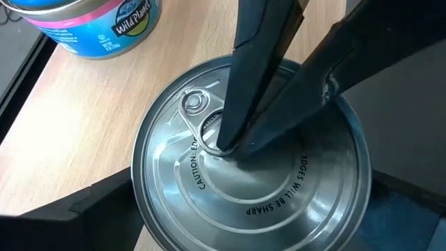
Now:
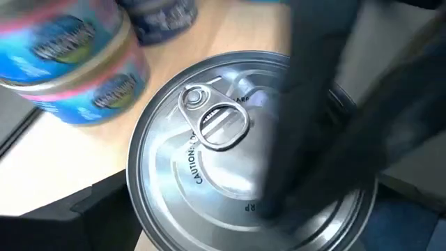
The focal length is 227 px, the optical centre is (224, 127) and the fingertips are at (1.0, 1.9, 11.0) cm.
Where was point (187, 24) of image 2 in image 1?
out of view
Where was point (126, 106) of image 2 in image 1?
[142, 34]
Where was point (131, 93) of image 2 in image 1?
[146, 19]
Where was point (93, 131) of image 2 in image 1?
[111, 64]
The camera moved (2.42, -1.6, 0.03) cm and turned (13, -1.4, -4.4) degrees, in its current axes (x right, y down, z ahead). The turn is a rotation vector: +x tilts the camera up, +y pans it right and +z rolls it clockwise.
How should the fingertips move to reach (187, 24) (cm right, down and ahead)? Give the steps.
Match in image 1: out of view, so can't triangulate
Estimated depth ≈ 20.0 cm
Right of the camera = (x − centre x) × depth ÷ focal length = (187 − 224) × 20.0 ÷ 227 = -3.3 cm
Down from the camera = (y − centre y) × depth ÷ focal length = (24 − 127) × 20.0 ÷ 227 = -9.1 cm
Offset = (right, down, depth) − fingertips = (-3.3, -9.1, 20.0) − (1.0, 1.9, 11.0) = (-4.3, -11.0, 9.0) cm
If I closed now, would that point be between the fingertips? no
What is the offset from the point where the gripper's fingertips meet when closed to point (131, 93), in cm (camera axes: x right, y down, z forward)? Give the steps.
Match in image 1: (146, 19)
Lens distortion: small
With the camera's turn undone = (146, 19) rotated by (-13, 1.4, 4.4) degrees = (164, 73)
Disparity in x = 164 − 131 = 33 px
Pixels from centre = 164 − 224 = -60 px
Depth = (focal length × move right − pixels from centre × move ahead) ÷ disparity = (227 × 2.42 − (-60) × 0.03) ÷ 33 = (549.34 − (-1.8)) ÷ 33 = 551.14 ÷ 33 = 16.7 cm
Right of the camera = (x − centre x) × depth ÷ focal length = (131 − 224) × 16.7 ÷ 227 = -6.8 cm
Down from the camera = (y − centre y) × depth ÷ focal length = (93 − 127) × 16.7 ÷ 227 = -2.5 cm
Offset = (right, down, depth) − fingertips = (-6.8, -2.5, 16.7) − (1.0, 1.9, 11.0) = (-7.8, -4.4, 5.7) cm
If I closed now, would that point be between the fingertips? no
